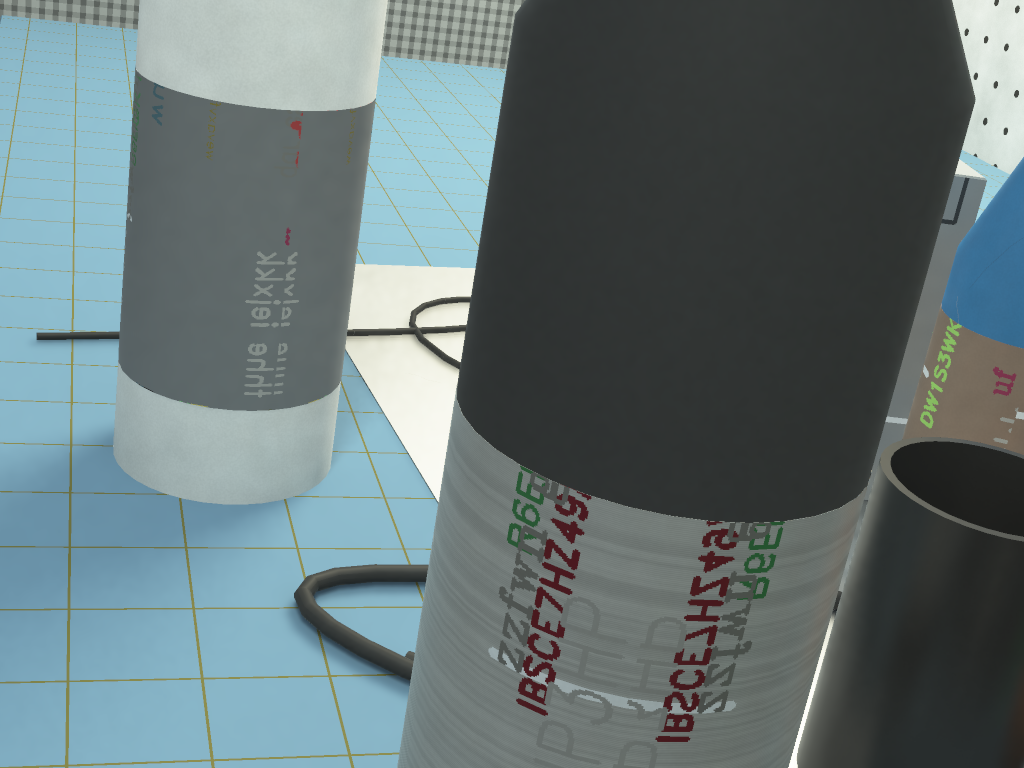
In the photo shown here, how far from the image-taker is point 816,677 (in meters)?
0.52

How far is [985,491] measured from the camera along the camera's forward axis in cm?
45.8

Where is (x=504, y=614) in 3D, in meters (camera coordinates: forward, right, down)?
(0.290, -0.001, 0.045)

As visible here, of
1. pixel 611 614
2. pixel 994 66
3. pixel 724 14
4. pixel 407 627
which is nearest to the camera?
pixel 724 14

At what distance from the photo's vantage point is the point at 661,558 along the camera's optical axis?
0.895 feet

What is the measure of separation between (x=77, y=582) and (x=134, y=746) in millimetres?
91

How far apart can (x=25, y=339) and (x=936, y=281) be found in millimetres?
407

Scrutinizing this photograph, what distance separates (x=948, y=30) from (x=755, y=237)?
0.172ft

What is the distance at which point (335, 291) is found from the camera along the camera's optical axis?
21.90 inches

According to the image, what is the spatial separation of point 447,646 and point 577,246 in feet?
0.31

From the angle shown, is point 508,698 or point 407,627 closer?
point 508,698

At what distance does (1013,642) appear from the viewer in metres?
0.41

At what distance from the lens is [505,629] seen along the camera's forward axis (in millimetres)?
291

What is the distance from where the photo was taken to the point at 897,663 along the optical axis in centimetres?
42.1

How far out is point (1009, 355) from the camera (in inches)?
20.61

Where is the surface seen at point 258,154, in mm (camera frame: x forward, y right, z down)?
(512, -88, -80)

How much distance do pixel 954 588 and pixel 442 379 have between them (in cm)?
34.7

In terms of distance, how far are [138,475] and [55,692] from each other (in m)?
0.14

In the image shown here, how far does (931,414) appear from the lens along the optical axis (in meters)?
0.55

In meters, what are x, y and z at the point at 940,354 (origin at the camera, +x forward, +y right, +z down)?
(0.545, 0.159, -0.011)

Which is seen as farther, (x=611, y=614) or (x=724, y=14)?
(x=611, y=614)

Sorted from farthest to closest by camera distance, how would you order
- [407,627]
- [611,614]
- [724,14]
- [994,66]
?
[994,66] > [407,627] > [611,614] > [724,14]

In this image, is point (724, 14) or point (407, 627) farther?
point (407, 627)
